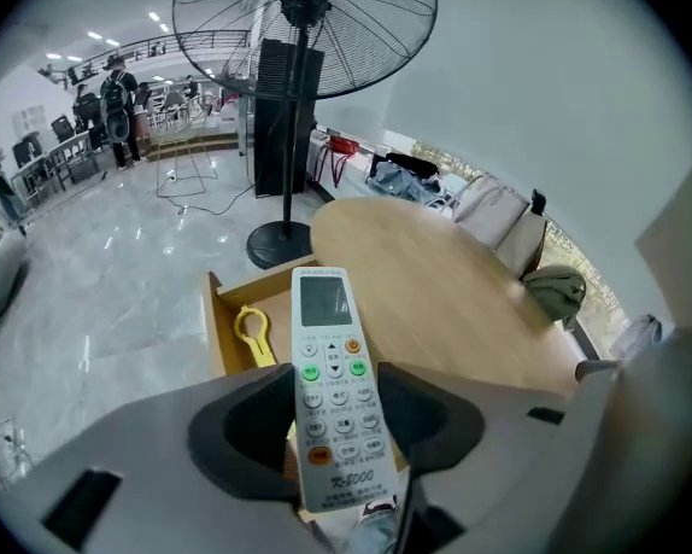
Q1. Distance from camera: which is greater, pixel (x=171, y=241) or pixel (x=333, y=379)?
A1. Pixel (x=171, y=241).

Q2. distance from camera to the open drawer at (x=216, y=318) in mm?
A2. 223 mm.

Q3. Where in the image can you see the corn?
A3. This photo doesn't show any corn.

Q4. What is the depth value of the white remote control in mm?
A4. 88 mm.

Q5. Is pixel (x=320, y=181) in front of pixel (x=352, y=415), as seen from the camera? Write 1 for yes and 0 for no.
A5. 0

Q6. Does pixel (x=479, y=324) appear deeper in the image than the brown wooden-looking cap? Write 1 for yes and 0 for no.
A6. This photo doesn't show any brown wooden-looking cap.

